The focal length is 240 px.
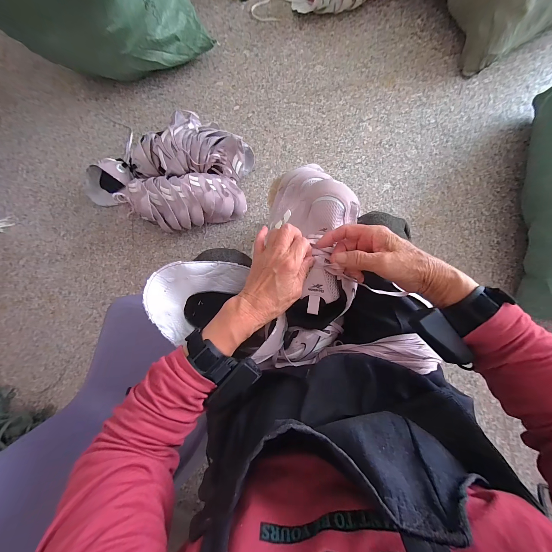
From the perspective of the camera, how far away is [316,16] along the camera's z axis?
0.992 m

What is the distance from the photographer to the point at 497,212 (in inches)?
32.48

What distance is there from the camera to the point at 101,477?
0.222 meters

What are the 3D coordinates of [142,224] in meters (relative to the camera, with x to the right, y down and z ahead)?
(-0.530, -0.205, 0.950)

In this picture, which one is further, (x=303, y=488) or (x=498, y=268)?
(x=498, y=268)

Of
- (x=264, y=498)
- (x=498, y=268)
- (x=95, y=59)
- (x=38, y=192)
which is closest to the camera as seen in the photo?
(x=264, y=498)

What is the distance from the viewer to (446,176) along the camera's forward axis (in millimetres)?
857

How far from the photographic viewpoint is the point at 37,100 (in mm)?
1063

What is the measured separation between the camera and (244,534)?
0.194 meters

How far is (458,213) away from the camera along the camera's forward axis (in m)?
0.837

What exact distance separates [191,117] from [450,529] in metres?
1.080

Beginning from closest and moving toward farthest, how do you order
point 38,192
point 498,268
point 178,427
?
point 178,427 → point 498,268 → point 38,192

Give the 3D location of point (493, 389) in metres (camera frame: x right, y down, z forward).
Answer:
(0.266, 0.138, 0.293)

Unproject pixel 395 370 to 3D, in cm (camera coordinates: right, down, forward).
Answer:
(18.0, 14.2, 36.2)

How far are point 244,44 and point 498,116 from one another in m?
1.021

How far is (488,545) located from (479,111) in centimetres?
120.7

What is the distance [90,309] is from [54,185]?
562 millimetres

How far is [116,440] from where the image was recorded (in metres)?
0.249

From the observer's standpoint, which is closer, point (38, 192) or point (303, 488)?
point (303, 488)

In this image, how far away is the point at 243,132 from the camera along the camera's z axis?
3.156 ft

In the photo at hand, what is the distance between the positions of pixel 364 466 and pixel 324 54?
1307 mm

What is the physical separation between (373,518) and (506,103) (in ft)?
4.236

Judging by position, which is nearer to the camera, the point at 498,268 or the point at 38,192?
the point at 498,268
